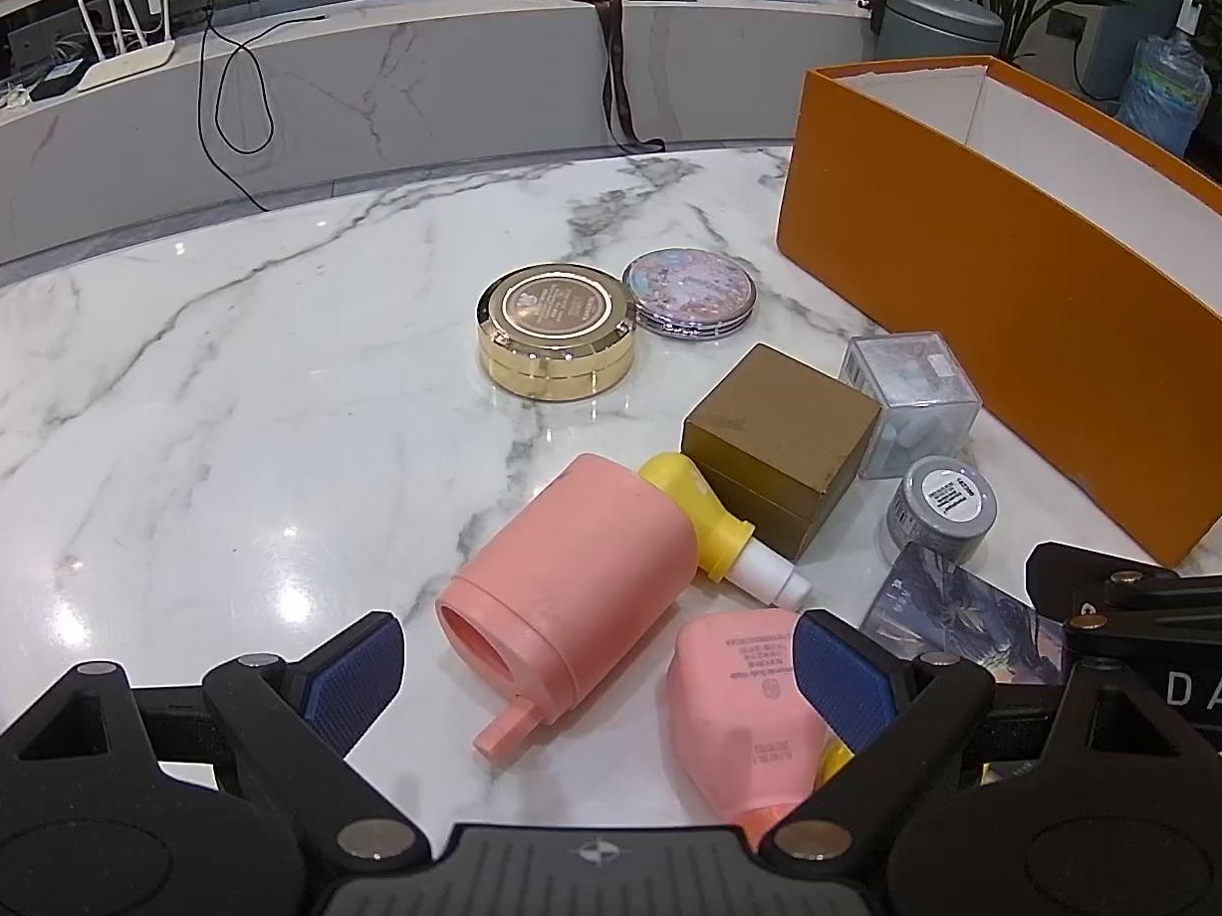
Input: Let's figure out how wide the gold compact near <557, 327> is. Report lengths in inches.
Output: roughly 2.8 inches
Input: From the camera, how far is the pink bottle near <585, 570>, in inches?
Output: Estimated at 8.5 inches.
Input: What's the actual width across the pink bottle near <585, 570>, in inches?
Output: 2.1 inches
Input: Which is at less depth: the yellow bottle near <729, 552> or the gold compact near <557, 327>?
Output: The yellow bottle is closest.
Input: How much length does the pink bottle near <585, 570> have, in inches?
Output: Approximately 3.2 inches.
